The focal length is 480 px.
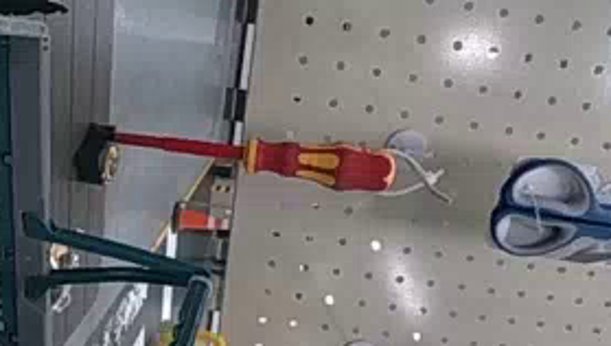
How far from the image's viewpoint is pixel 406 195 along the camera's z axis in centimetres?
40.5

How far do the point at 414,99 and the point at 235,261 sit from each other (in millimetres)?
204

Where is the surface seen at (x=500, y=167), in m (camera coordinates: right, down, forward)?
(0.162, -0.004, 0.401)

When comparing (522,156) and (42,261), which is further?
(522,156)

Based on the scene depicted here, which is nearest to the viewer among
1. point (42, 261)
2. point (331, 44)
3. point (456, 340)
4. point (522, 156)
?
point (42, 261)

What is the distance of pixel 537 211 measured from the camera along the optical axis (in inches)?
12.60

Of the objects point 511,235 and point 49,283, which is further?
point 511,235

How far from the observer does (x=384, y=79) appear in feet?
1.24

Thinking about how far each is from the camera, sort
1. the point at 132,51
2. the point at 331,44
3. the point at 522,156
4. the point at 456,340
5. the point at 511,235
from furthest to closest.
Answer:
the point at 132,51 > the point at 456,340 > the point at 522,156 > the point at 331,44 > the point at 511,235

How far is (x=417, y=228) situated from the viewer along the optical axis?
0.41 meters

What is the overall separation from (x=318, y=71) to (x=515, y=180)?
0.538 ft

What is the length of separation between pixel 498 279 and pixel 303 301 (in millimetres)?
178

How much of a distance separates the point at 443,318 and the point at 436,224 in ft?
0.32

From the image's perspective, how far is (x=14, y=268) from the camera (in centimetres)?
30.7

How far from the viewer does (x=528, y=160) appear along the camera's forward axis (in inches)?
12.42

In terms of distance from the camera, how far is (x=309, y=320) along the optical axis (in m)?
0.43

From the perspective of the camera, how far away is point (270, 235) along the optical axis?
40.9 centimetres

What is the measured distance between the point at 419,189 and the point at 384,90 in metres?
0.09

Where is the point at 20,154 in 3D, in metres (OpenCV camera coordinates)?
(-0.175, -0.011, 0.288)

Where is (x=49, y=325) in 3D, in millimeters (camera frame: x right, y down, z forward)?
(-181, 108, 324)

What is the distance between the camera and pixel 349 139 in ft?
1.28

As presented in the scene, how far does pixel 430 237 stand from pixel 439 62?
0.15 metres
